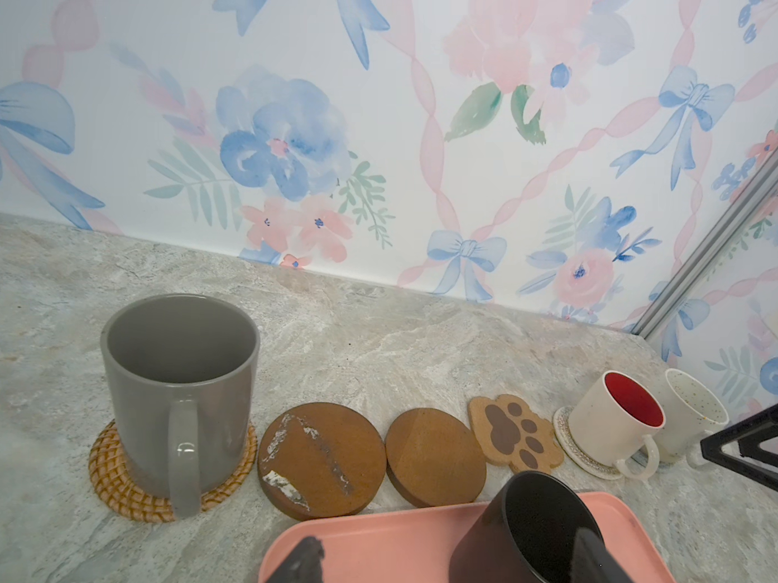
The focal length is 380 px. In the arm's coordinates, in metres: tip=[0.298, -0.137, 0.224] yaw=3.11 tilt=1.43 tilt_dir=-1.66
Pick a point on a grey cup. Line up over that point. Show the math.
Grey cup: pixel (179, 344)
Going straight down, the gripper lands: below the image
Gap right in the image ≈ -0.146 m
Gap up in the image ≈ 0.168 m
Image right, in the arm's axes = (cos(yaw), sin(yaw)) = (cos(3.11), sin(3.11)) = (-1.000, 0.032)
Image up, in the arm's axes = (-sin(yaw), cos(yaw)) = (-0.032, -1.000)
Move = gap right × image right + gap up × image up = -0.146 × (-1.000, 0.032) + 0.168 × (-0.032, -1.000) = (0.141, -0.173) m
New position = tip + move = (0.298, -0.137) + (0.141, -0.173) = (0.439, -0.310) m
Distance to move = √(0.141² + (-0.173)²) = 0.223 m
Already lined up (within 0.02 m)? 0.223 ≥ 0.02, so no
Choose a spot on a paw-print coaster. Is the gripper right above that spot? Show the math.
Paw-print coaster: pixel (514, 435)
Going straight down, the gripper lands: below the image
Gap right in the image ≈ 0.177 m
Gap up in the image ≈ 0.255 m
Image right, in the arm's axes = (cos(yaw), sin(yaw)) = (cos(3.11), sin(3.11)) = (-1.000, 0.032)
Image up, in the arm's axes = (-sin(yaw), cos(yaw)) = (-0.032, -1.000)
Move = gap right × image right + gap up × image up = 0.177 × (-1.000, 0.032) + 0.255 × (-0.032, -1.000) = (-0.185, -0.249) m
New position = tip + move = (0.298, -0.137) + (-0.185, -0.249) = (0.113, -0.386) m
Distance to move = √((-0.185)² + (-0.249)²) = 0.310 m
Lined up (within 0.02 m)? 0.310 ≥ 0.02, so no
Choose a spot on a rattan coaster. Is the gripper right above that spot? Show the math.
Rattan coaster: pixel (124, 497)
Going straight down, the gripper lands: below the image
Gap right in the image ≈ -0.151 m
Gap up in the image ≈ 0.107 m
Image right, in the arm's axes = (cos(yaw), sin(yaw)) = (cos(3.11), sin(3.11)) = (-1.000, 0.032)
Image up, in the arm's axes = (-sin(yaw), cos(yaw)) = (-0.032, -1.000)
Move = gap right × image right + gap up × image up = -0.151 × (-1.000, 0.032) + 0.107 × (-0.032, -1.000) = (0.148, -0.112) m
New position = tip + move = (0.298, -0.137) + (0.148, -0.112) = (0.446, -0.249) m
Distance to move = √(0.148² + (-0.112)²) = 0.186 m
Lined up (within 0.02 m)? 0.186 ≥ 0.02, so no
